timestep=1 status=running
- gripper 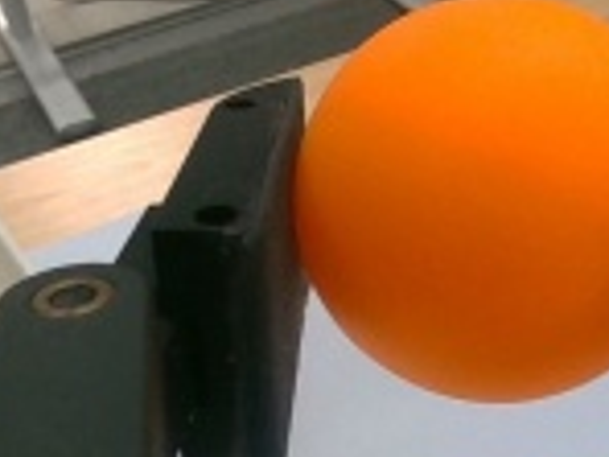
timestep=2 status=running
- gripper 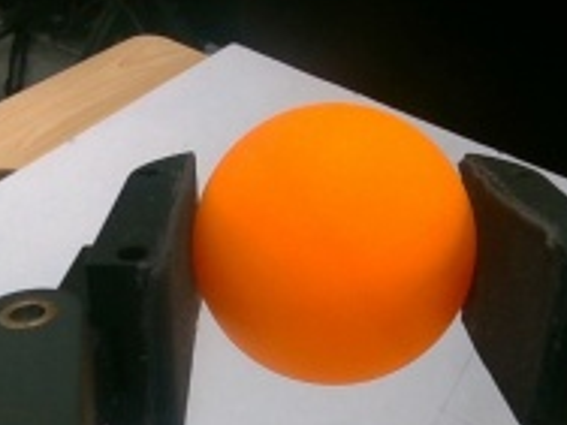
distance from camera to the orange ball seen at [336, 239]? 8.7 centimeters
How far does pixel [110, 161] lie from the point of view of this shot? 45.0 centimeters
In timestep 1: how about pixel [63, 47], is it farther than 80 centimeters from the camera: Yes
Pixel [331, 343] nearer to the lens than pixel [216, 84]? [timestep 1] Yes
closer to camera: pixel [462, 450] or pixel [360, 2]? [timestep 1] Pixel [462, 450]
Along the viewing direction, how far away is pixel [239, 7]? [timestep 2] 155.1 centimeters
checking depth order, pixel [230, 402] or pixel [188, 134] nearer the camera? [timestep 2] Pixel [230, 402]
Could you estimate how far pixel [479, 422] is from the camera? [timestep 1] 34.3 centimeters
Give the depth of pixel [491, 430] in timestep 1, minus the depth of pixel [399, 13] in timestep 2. -87.3 centimeters
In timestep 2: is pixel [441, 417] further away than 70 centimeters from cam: No
